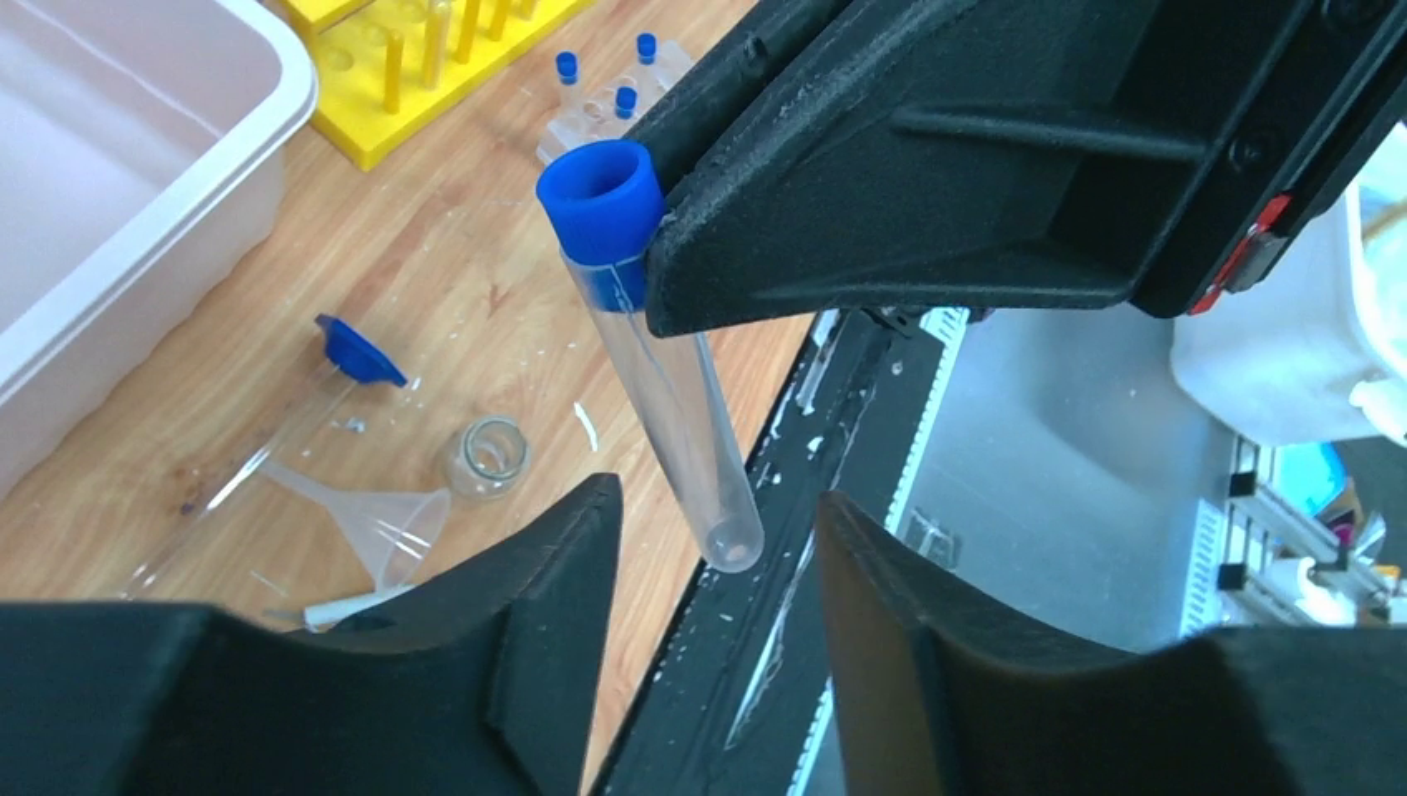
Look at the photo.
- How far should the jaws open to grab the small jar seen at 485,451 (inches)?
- Around 1.8 inches.
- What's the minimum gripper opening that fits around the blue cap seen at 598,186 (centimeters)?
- Around 1.2 centimeters.
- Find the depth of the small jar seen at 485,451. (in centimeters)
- Around 38.0 centimeters.
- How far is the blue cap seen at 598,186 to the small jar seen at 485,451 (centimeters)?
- Around 32.6 centimeters.
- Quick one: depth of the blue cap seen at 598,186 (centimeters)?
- Around 7.7 centimeters.
